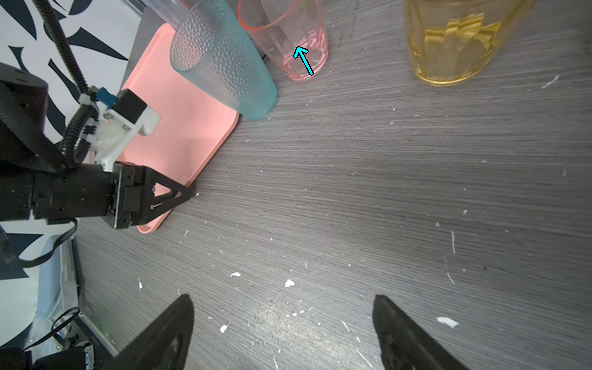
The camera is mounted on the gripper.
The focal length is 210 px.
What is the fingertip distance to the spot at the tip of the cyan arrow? about 0.23 meters
